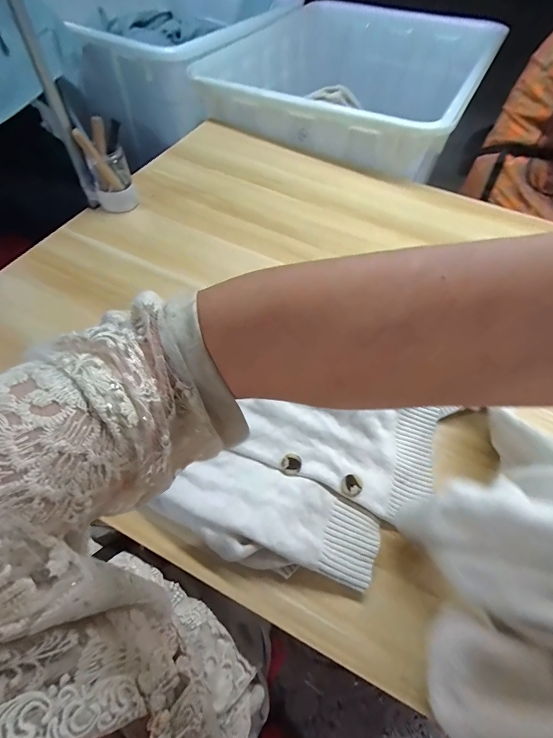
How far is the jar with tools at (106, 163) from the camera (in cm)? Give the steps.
Edge pixels: (91, 118), (127, 212)
True span ≈ 22.7 cm
Apparent span = √((127 - 91)² + (212 - 118)²) = 101 px
Focal length ≈ 350 px
Distance from the camera = focal length × true span / apparent span = 350 × 22.7 / 101 = 78.7 cm
